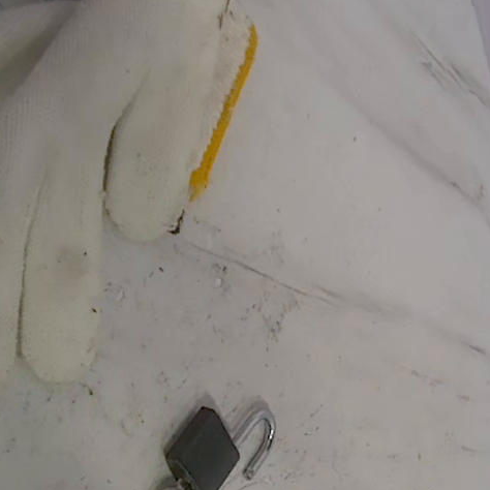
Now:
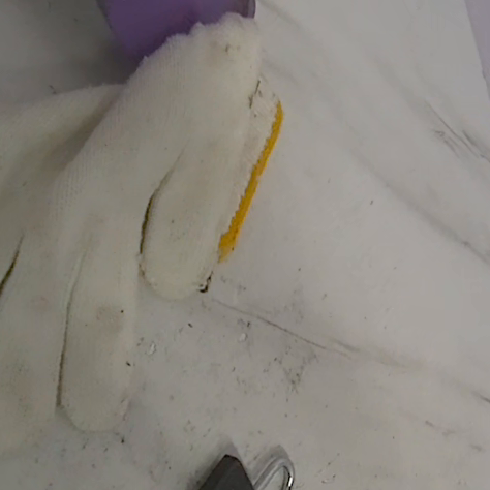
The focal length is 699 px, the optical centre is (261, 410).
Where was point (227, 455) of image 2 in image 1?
[204, 407]
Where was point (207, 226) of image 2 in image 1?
[176, 161]
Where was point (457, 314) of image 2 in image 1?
[444, 259]
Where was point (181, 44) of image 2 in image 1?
out of view
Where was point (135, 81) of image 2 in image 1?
out of view
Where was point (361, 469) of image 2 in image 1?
[345, 421]
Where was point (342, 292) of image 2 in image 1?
[324, 234]
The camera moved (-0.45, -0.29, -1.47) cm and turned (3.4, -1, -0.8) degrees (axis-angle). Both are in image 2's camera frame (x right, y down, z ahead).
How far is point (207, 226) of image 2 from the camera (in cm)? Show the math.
In image 1: (176, 161)
Lens distortion: small, but non-square pixels can throw off triangulation
Depth by eye ≈ 28.2 cm
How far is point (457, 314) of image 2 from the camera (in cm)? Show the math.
In image 1: (444, 259)
Lens distortion: small, but non-square pixels can throw off triangulation
Depth by eye ≈ 47.8 cm
